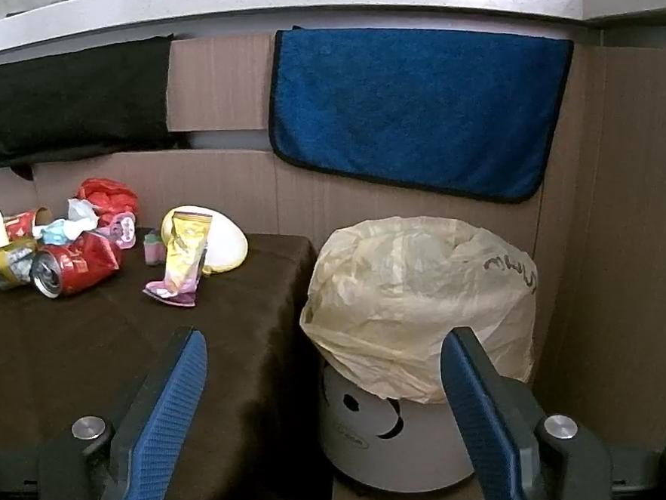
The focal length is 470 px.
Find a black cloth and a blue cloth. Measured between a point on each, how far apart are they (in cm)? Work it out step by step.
Black cloth: pixel (92, 102), depth ≈ 60.6 cm
Blue cloth: pixel (423, 109), depth ≈ 55.9 cm
Difference in the image plane ≈ 46.3 cm
Depth difference = 60.6 - 55.9 = 4.7 cm
Straight-line distance = √(difference in the image plane² + depth difference²) = √(46.3² + 4.7²) = 46.5 cm
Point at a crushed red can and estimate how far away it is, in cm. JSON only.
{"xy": [71, 269], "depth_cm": 43.7}
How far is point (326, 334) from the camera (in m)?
0.452
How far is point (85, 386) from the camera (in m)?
0.315
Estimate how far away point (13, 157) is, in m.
0.653
